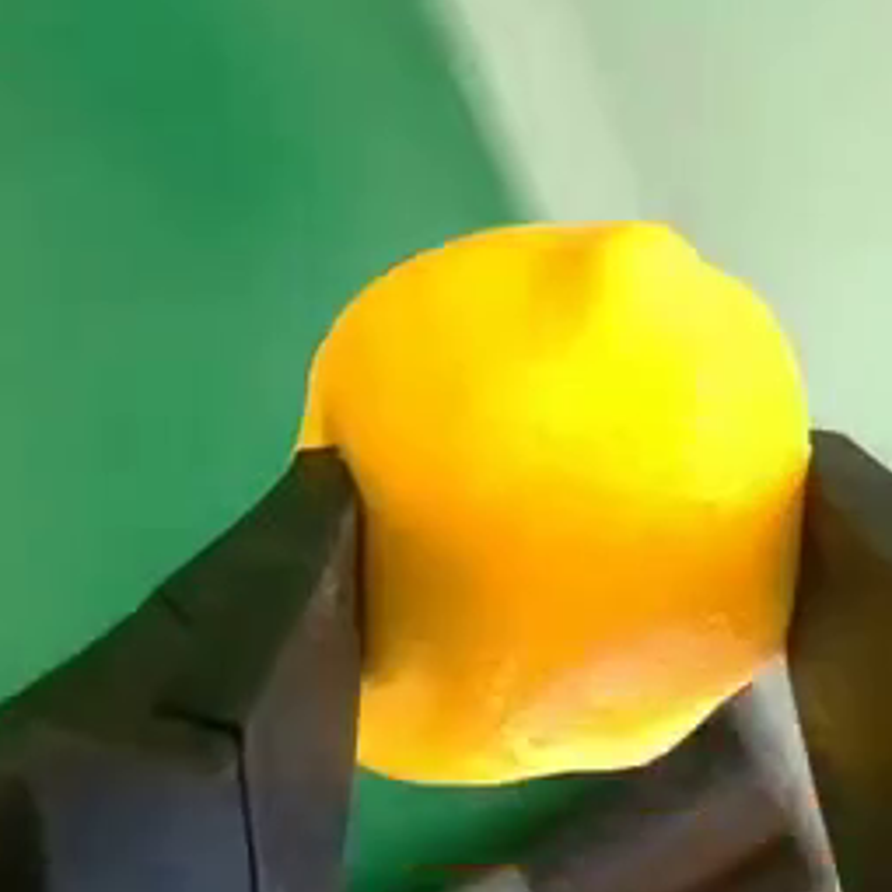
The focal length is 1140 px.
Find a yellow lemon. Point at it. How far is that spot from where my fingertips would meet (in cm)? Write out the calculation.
Where the fingertips would meet: at (522, 507), depth ≈ 10.9 cm
Yellow lemon: at (550, 383), depth ≈ 9.1 cm
Forward = object depth - fingertip depth = 9.1 - 10.9 = -1.8 cm
Right of the fingertips ≈ 0.1 cm
Down from the fingertips ≈ -1.3 cm
Distance = √(forward² + right² + down²) = √((-1.8)² + 0.1² + (-1.3)²) = 2.2 cm
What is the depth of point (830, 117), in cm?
21.5
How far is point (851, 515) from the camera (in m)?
0.09
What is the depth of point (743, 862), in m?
0.28
